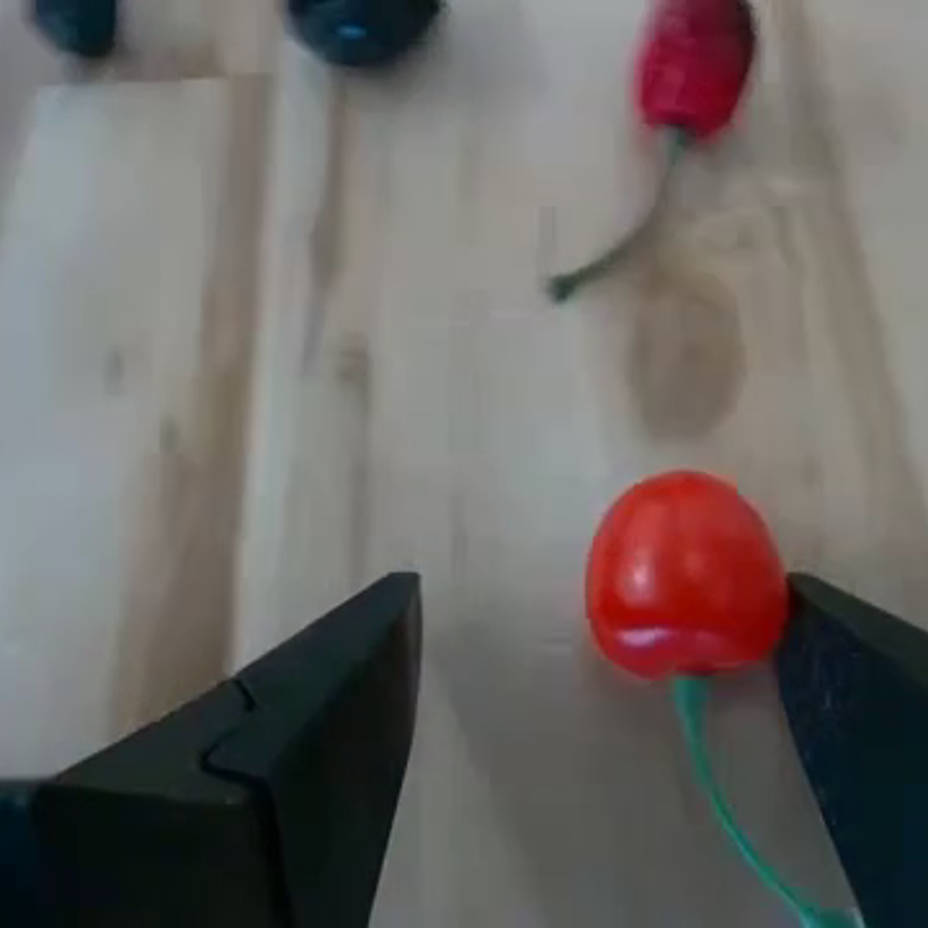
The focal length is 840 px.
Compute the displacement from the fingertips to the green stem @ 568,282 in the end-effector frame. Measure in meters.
0.005 metres to the left, 0.038 metres up, 0.037 metres forward.

